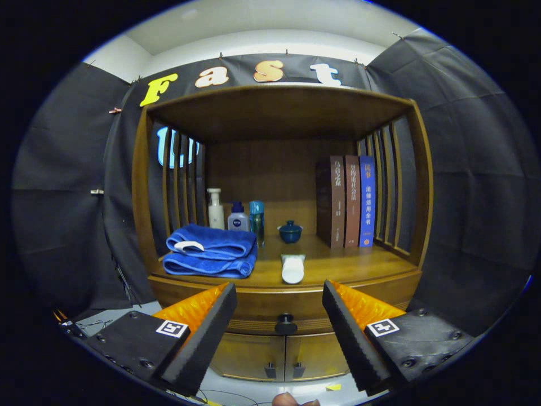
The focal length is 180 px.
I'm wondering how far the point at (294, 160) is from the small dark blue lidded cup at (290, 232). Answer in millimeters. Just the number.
274
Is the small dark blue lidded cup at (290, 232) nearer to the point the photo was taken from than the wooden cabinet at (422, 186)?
no
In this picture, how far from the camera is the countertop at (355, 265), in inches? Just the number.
12.6
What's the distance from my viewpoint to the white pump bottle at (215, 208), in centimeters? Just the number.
50.2
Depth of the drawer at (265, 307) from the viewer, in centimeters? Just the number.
25.3
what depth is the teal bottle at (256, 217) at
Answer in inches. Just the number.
19.2
